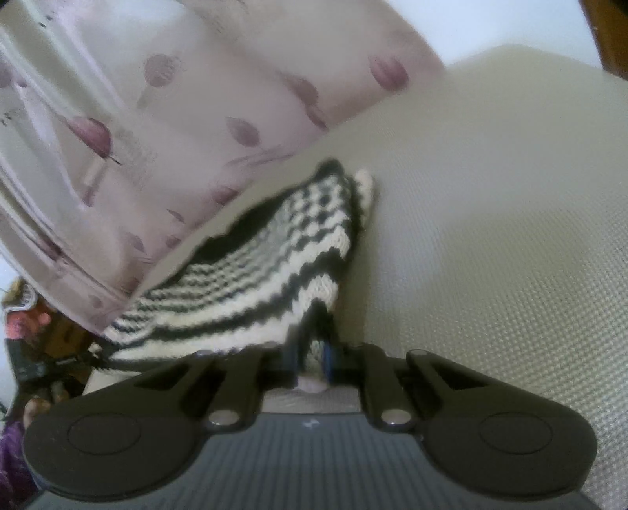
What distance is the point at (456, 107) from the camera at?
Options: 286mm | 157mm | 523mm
286mm
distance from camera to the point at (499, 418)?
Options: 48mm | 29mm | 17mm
48mm
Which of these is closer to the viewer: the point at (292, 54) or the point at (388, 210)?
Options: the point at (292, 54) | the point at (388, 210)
the point at (388, 210)
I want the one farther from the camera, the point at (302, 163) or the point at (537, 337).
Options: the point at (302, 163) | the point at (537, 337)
the point at (302, 163)
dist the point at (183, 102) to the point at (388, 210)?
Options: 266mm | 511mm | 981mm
511mm
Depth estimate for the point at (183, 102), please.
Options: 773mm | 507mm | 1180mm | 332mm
507mm
